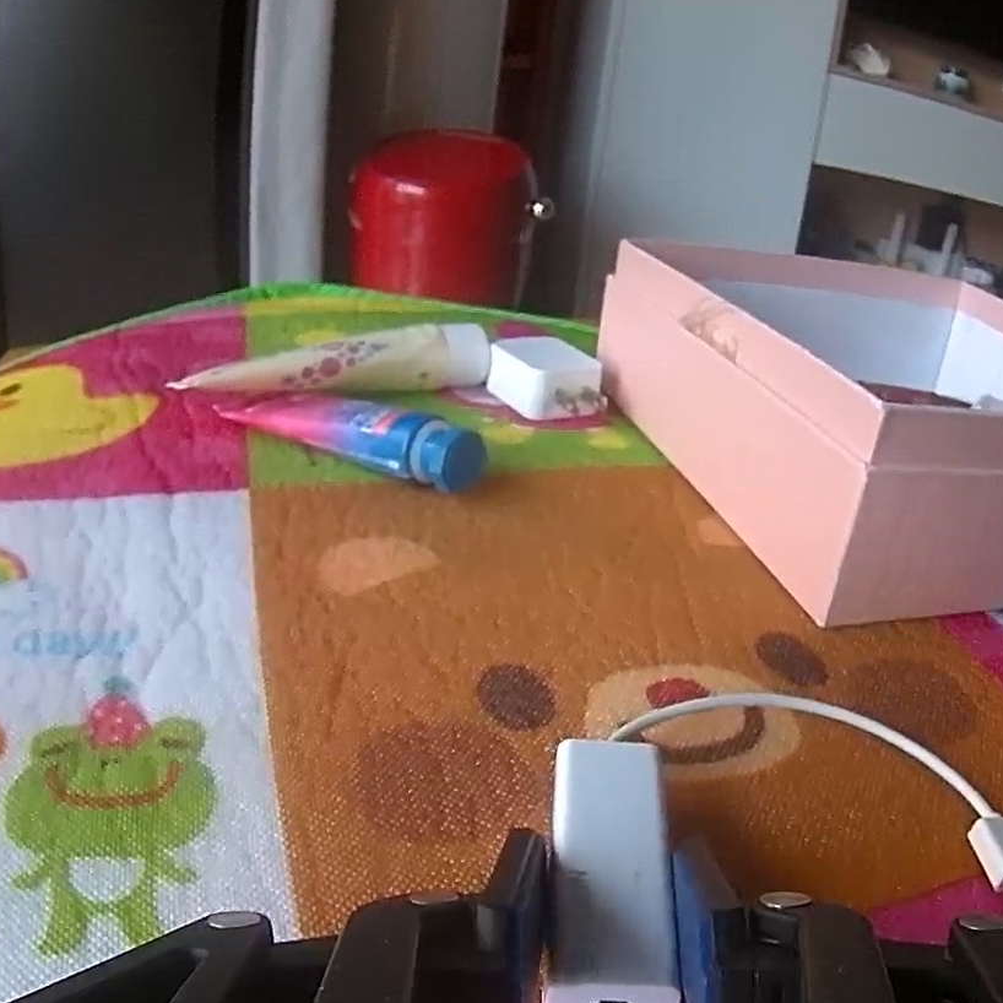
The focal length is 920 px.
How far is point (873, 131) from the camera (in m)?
1.620
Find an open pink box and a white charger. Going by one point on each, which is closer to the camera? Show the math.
Open pink box: at (906, 469), depth ≈ 23.1 cm
White charger: at (547, 377), depth ≈ 34.9 cm
Comparison: 23.1 < 34.9
Answer: open pink box
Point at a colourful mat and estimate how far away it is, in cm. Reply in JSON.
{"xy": [404, 616], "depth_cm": 23.6}
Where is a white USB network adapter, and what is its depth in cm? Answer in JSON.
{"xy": [608, 873], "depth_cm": 13.9}
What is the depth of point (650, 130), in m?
1.533
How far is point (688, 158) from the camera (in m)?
1.579
